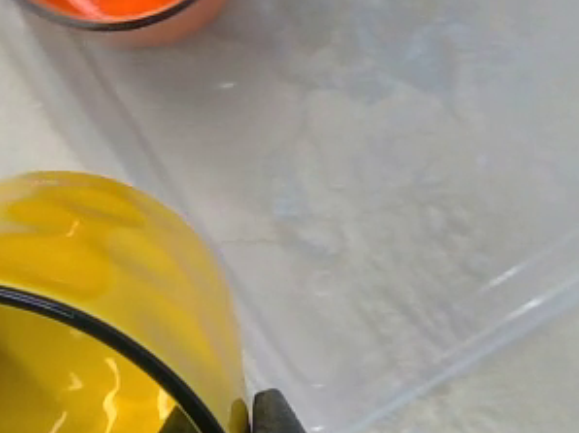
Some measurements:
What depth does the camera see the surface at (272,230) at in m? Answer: 0.319
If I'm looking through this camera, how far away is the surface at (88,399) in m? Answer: 0.167
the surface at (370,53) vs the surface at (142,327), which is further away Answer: surface at (370,53)
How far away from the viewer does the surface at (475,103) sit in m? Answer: 0.321
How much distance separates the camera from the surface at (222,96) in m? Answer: 0.311
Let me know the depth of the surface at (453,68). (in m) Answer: 0.319
